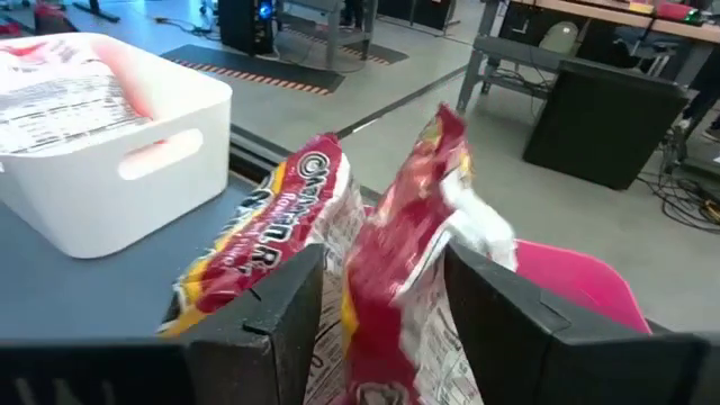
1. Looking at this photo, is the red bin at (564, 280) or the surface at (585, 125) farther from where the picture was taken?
The surface at (585, 125)
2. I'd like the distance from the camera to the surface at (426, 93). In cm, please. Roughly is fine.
288 cm
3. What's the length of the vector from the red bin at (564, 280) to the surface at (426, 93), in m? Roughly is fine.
2.87 m
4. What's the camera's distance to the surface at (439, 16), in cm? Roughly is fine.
460 cm
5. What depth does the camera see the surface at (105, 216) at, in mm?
211 mm
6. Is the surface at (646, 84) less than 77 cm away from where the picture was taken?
Nope
